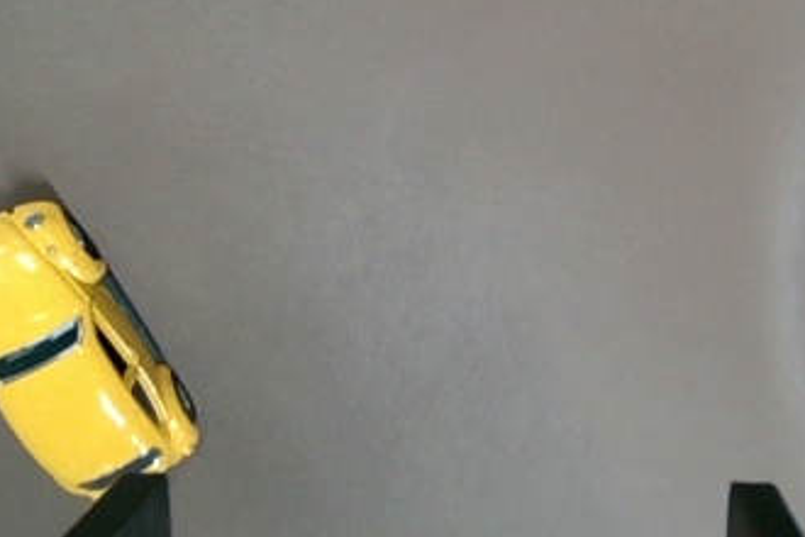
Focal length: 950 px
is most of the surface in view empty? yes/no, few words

Yes, mostly bare.

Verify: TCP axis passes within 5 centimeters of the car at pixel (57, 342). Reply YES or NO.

NO

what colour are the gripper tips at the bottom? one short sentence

The gripper tips are black.

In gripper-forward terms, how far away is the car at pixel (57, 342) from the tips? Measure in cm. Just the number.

12.3

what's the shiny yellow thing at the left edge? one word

Car

